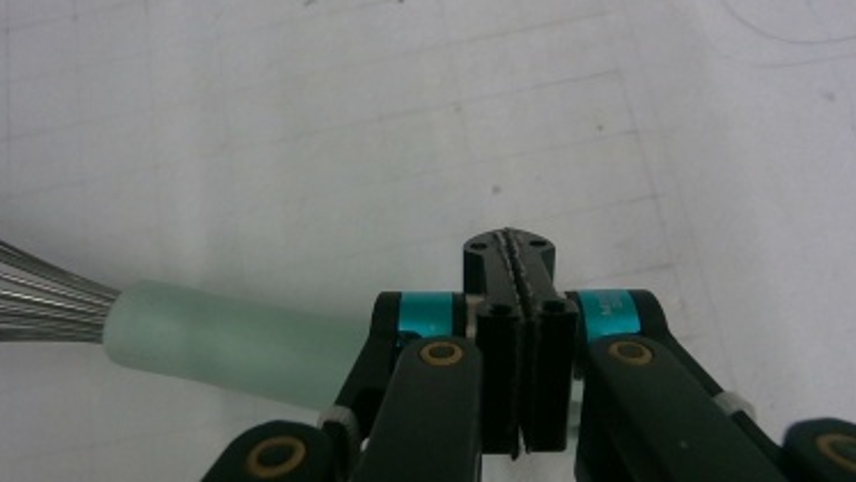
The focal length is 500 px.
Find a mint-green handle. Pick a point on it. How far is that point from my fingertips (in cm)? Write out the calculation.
Where the fingertips would meet: pixel (491, 283), depth ≈ 11.2 cm
Mint-green handle: pixel (274, 352), depth ≈ 11.7 cm
Ahead = object depth − fingertip depth = 11.7 − 11.2 = 0.5 cm
Right of the fingertips ≈ -5.0 cm
Down from the fingertips ≈ 1.6 cm
Distance = √(ahead² + right² + down²) = √(0.5² + (-5.0)² + 1.6²) = 5.3 cm
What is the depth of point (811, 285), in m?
0.130
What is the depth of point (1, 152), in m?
0.156
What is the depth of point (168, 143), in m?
0.153
